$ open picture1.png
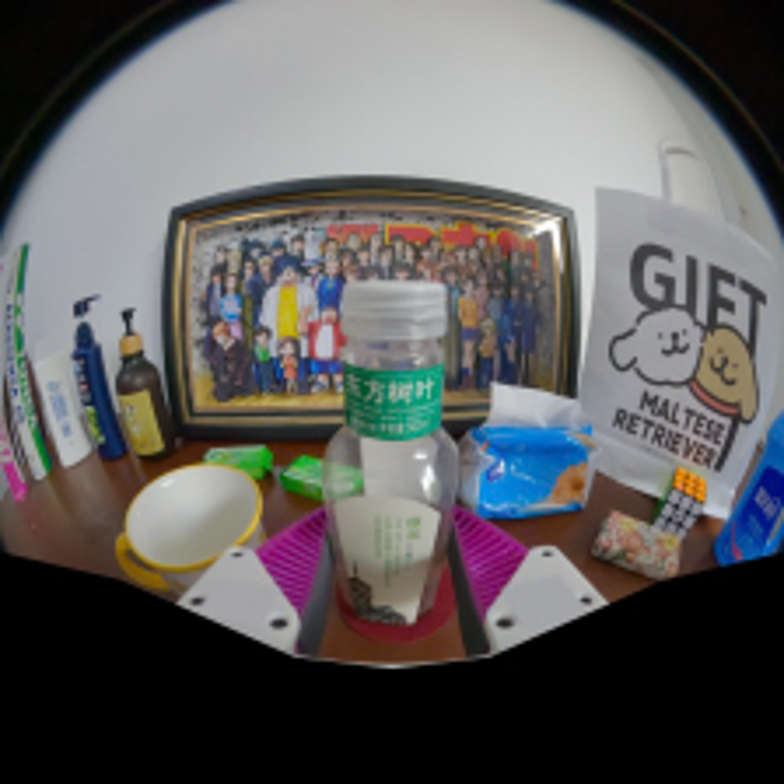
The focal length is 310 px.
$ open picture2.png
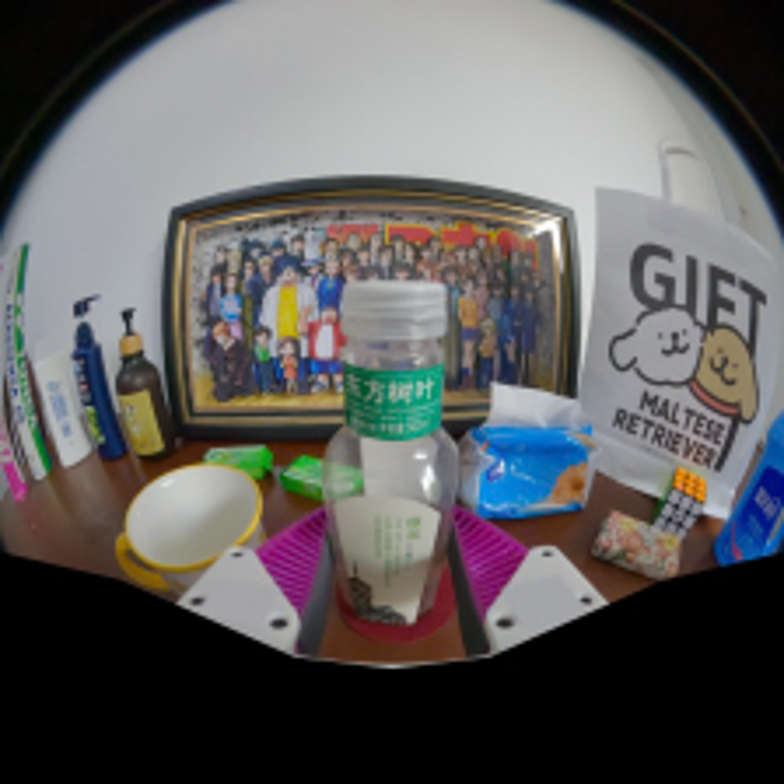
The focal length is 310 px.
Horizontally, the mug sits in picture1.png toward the left.
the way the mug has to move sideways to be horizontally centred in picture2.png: right.
